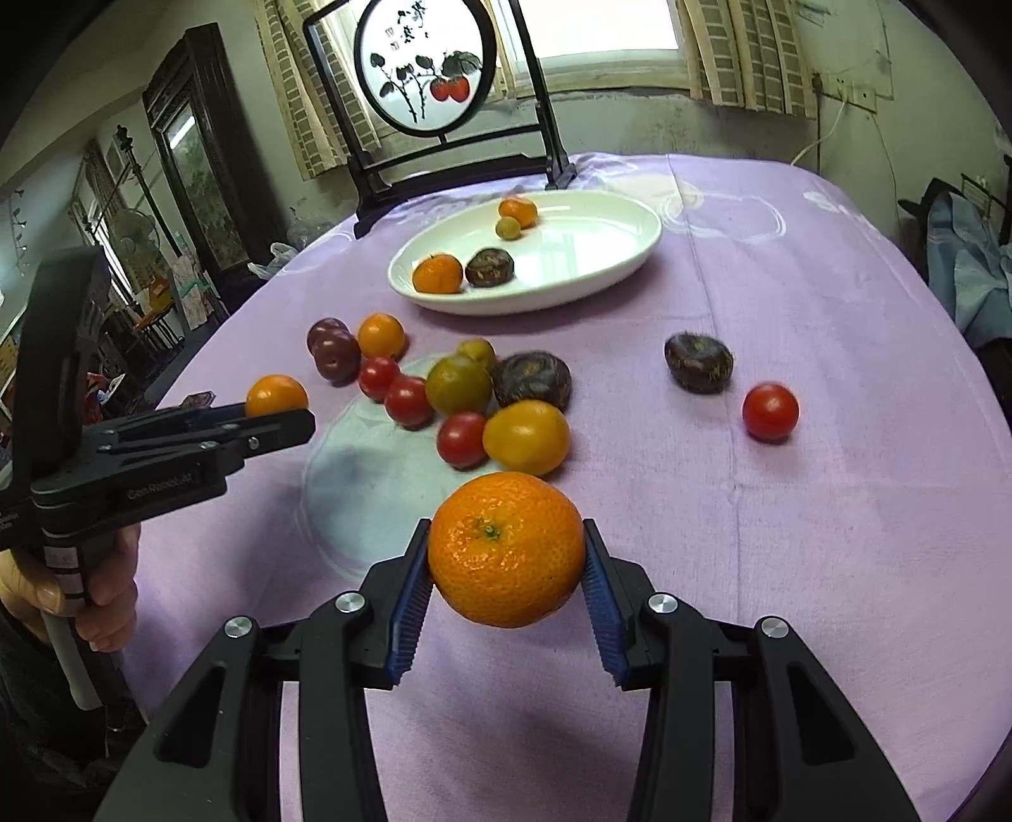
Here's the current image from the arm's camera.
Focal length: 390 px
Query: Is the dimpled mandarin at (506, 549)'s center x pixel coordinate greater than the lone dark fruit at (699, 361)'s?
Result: no
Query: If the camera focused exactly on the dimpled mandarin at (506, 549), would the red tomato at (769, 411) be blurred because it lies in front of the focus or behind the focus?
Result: behind the focus
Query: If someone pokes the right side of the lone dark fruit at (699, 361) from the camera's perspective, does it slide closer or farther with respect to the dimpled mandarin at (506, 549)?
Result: closer
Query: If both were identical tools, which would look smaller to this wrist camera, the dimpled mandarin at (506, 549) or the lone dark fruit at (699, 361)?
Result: the lone dark fruit
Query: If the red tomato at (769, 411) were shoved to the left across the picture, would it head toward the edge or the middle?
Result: the middle
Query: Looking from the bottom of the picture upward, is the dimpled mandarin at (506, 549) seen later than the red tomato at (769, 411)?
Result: no
